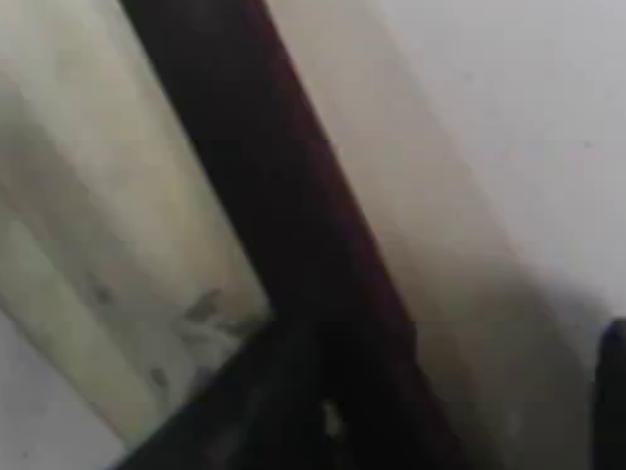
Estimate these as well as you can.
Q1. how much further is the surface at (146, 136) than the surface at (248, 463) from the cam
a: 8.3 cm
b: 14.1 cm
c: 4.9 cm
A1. c

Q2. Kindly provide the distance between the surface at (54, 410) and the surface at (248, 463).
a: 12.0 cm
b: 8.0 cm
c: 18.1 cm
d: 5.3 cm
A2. a

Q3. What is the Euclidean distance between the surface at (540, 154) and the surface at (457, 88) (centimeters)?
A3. 1.3 cm.

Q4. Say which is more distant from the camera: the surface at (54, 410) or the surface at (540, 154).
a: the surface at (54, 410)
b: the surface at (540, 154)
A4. a

